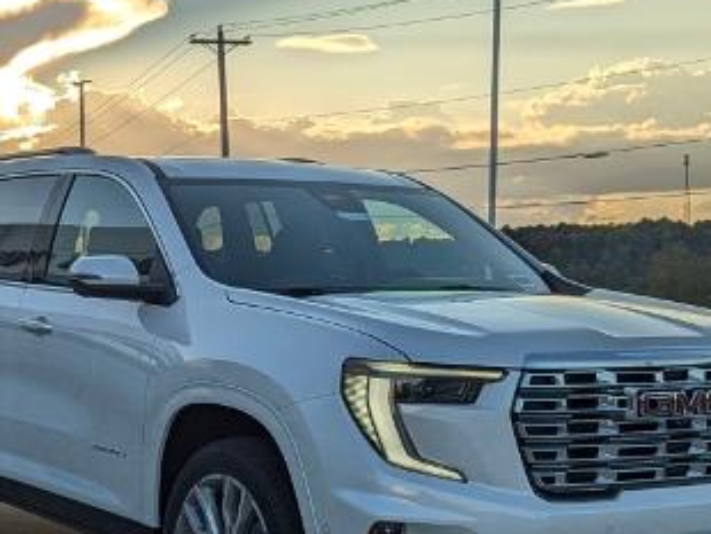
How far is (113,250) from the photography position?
6.00m

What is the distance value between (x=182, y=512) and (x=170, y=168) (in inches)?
62.6

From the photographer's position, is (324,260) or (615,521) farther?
(324,260)

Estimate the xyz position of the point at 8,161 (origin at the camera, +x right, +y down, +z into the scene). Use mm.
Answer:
(-1633, -497, 7119)

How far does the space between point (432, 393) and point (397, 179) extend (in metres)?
2.43

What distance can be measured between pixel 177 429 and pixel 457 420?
1269 mm

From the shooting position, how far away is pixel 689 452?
4832 millimetres

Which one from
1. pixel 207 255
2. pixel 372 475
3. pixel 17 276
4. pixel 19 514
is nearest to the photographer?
pixel 372 475

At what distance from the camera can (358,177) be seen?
666 centimetres

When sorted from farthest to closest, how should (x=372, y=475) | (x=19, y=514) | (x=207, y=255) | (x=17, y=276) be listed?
1. (x=19, y=514)
2. (x=17, y=276)
3. (x=207, y=255)
4. (x=372, y=475)

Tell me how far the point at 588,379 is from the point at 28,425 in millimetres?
2631

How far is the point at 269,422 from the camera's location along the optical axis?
4808 millimetres

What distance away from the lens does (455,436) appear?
4.50 metres

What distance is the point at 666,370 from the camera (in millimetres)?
4803

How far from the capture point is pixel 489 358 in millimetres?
4548

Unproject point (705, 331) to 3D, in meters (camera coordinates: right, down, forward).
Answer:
(1.15, 0.21, 5.10)

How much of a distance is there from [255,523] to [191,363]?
0.62m

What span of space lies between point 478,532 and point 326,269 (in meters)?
1.59

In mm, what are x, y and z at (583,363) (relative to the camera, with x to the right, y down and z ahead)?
(683, 290, 4629)

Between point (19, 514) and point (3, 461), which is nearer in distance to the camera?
point (3, 461)

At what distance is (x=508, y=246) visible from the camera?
21.6ft

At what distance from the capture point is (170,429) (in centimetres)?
535

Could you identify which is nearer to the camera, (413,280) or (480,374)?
(480,374)
